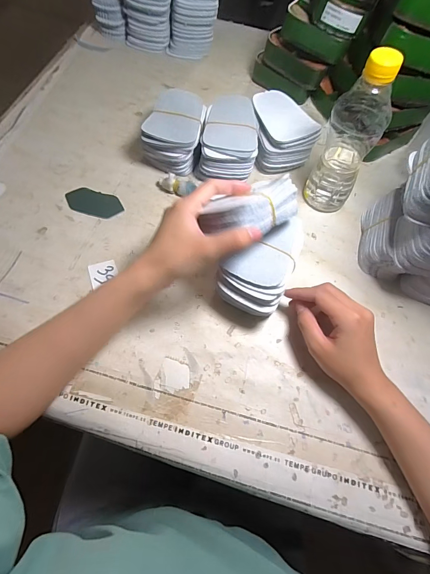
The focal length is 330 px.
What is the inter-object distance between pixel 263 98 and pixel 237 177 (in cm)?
12.4

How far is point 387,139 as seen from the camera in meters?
0.49

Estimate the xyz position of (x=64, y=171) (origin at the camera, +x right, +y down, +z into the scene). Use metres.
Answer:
(-0.209, -0.160, 0.452)

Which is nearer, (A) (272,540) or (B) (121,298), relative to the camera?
(B) (121,298)

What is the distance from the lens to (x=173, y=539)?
0.25m

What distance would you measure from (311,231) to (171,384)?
0.27 meters

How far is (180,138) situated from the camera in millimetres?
421

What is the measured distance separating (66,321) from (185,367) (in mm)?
132

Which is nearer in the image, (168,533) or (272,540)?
(168,533)

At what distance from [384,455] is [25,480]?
19.47 inches

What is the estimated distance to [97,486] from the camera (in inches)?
19.69

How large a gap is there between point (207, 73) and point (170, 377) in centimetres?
51.5

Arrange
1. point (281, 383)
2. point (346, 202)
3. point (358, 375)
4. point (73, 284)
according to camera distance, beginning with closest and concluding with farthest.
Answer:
point (358, 375)
point (281, 383)
point (73, 284)
point (346, 202)

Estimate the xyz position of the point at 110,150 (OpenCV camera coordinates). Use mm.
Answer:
(-152, -198, 474)

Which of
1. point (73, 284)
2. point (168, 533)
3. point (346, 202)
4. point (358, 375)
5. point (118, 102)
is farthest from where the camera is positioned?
point (118, 102)

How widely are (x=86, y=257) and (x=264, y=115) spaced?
12.05 inches

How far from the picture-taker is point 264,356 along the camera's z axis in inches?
14.36

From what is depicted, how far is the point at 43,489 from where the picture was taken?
1.642 ft

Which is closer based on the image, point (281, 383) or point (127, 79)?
point (281, 383)

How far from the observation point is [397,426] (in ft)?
0.99

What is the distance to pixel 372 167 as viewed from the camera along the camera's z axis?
491mm

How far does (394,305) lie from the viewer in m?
0.40

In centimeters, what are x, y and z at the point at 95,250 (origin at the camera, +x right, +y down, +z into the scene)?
(-15.0, -4.6, 40.9)
